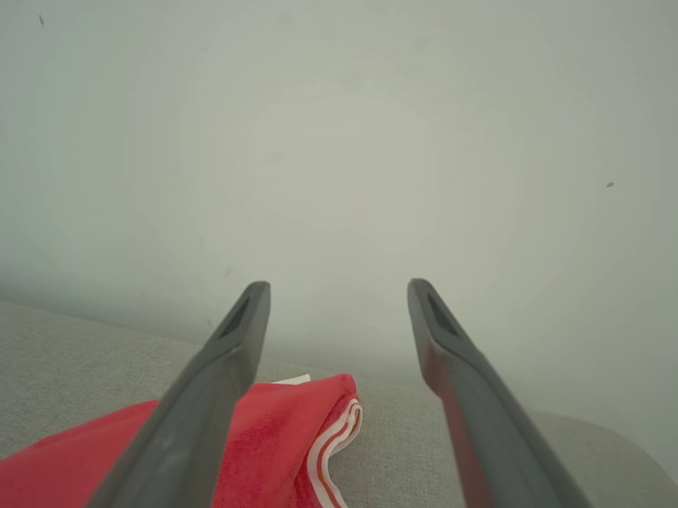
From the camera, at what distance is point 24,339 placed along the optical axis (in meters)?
0.31

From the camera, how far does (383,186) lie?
36.2 cm

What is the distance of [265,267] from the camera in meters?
0.43

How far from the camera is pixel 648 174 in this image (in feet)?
1.03

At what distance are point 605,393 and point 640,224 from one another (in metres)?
0.24

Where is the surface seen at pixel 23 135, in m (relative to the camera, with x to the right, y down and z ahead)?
(-0.356, -0.135, 0.399)

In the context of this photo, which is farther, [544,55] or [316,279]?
[316,279]

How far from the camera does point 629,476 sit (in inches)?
9.96

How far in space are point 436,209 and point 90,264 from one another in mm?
448

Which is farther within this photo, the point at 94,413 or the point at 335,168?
the point at 335,168

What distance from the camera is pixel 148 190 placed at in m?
0.41

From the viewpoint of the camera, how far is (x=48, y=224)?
44.7cm

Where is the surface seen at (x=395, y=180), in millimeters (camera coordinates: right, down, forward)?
(59, -75, 357)

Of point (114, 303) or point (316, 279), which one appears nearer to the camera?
point (316, 279)

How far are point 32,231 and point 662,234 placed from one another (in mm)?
744

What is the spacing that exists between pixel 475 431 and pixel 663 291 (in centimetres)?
44.9

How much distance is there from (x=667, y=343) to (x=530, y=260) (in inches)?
8.43

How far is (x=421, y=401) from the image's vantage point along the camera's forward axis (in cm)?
30.1

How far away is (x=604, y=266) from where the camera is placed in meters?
0.36

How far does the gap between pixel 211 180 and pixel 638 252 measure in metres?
0.47

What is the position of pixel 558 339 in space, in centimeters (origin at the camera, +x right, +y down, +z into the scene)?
(27.4, 10.6, 40.4)

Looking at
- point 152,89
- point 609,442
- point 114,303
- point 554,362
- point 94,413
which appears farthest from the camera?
point 114,303

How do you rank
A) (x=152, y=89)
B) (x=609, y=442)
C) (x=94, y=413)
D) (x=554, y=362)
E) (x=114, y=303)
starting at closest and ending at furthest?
(x=94, y=413) → (x=609, y=442) → (x=152, y=89) → (x=554, y=362) → (x=114, y=303)
